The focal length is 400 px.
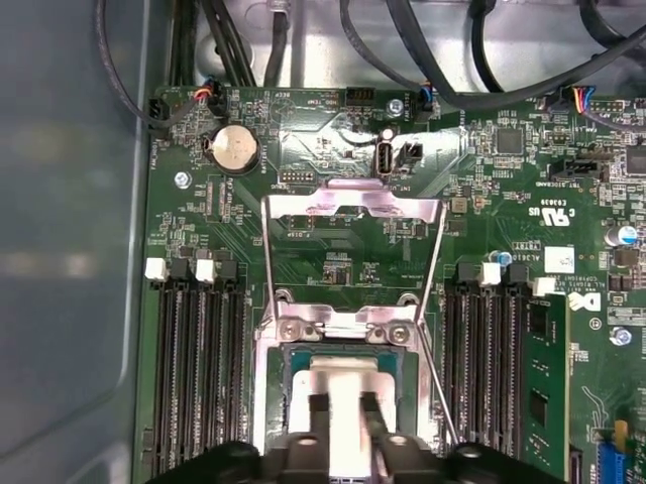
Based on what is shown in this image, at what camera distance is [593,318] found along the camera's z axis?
17.4 centimetres

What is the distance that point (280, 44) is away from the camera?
0.198 meters

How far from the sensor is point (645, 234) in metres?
0.176

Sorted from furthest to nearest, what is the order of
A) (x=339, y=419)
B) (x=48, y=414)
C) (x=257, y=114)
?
1. (x=257, y=114)
2. (x=339, y=419)
3. (x=48, y=414)

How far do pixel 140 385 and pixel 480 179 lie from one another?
17.5 cm

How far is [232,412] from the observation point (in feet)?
0.566

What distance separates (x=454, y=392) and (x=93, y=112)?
18.0cm

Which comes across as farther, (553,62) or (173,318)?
(553,62)

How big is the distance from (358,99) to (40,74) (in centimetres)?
11.8

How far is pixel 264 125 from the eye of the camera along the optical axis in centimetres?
18.1

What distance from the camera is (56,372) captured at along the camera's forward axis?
0.127 metres

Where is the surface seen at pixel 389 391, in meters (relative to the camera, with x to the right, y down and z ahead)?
(0.028, 0.060, 0.165)

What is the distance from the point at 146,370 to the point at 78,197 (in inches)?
3.18

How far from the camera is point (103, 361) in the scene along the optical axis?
0.154 metres

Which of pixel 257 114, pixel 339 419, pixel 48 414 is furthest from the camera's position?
pixel 257 114

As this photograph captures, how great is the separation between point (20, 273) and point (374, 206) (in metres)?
0.125

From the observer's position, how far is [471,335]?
17.1 centimetres

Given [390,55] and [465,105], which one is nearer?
[465,105]

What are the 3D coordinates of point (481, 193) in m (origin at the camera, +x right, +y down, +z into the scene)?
(0.072, -0.024, 0.178)

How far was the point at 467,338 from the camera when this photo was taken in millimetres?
171

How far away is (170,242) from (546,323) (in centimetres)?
15.9

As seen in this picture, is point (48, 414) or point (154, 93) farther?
point (154, 93)

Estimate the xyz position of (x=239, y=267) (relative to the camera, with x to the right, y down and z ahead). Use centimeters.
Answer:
(-3.6, 1.0, 17.7)
